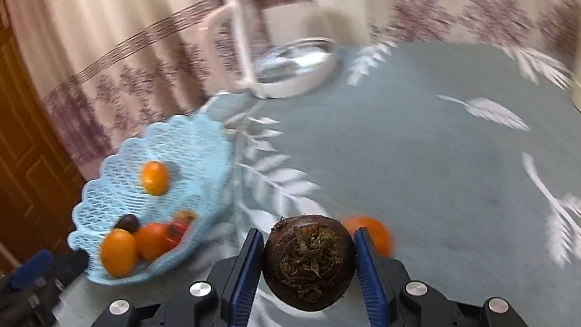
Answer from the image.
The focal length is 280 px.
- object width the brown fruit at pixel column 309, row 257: 3.7 cm
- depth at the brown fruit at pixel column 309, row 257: 10.3 cm
